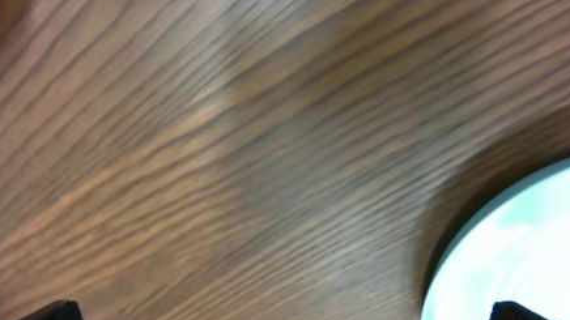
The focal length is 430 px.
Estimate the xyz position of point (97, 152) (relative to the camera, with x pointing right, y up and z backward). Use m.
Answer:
(-0.092, 0.004, -0.206)

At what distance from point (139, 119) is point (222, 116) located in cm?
4.0

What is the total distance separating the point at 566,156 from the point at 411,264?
0.086 m

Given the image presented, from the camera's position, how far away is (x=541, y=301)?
21.6 centimetres

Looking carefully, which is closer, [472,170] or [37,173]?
[472,170]

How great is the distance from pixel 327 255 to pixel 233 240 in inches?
1.94

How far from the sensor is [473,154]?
18.9 centimetres

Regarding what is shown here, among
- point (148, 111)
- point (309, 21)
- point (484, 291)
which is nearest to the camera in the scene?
point (309, 21)

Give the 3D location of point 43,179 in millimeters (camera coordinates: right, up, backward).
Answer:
(-124, -10, -215)

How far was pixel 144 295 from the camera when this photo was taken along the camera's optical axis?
0.790 ft

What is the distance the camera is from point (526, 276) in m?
0.211

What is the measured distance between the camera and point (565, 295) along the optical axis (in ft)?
0.701

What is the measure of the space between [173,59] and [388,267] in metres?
0.146

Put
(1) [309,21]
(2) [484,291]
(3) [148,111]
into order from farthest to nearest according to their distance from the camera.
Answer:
(2) [484,291] > (3) [148,111] > (1) [309,21]

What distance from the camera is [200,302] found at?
0.239 metres

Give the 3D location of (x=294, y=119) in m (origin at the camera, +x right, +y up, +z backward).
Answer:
(0.004, 0.018, -0.190)

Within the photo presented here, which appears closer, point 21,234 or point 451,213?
point 451,213

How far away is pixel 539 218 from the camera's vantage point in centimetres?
19.6

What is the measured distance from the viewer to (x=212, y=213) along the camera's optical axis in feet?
0.703

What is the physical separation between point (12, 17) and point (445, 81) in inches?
7.39

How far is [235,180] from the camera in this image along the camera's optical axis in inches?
8.09

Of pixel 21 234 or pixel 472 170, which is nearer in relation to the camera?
pixel 472 170

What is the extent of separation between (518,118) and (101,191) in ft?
0.652
